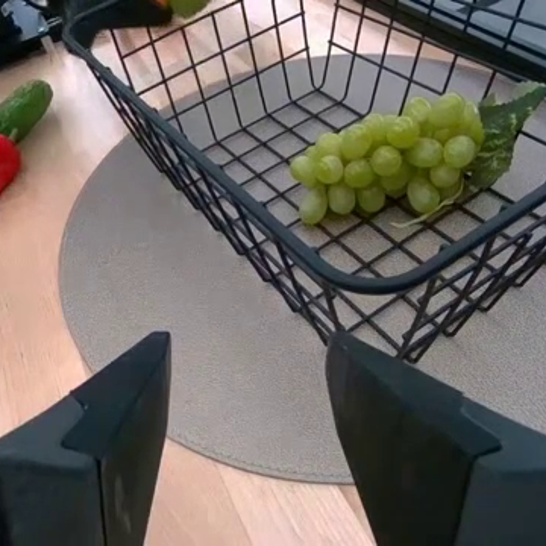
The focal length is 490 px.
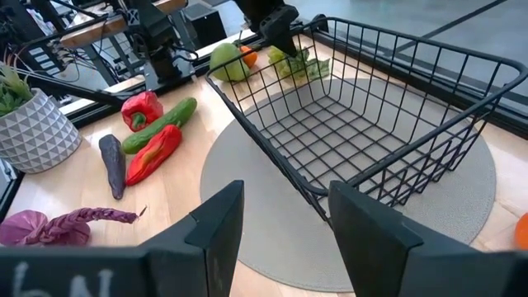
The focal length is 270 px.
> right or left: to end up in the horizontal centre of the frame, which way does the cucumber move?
right
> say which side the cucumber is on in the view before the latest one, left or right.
left
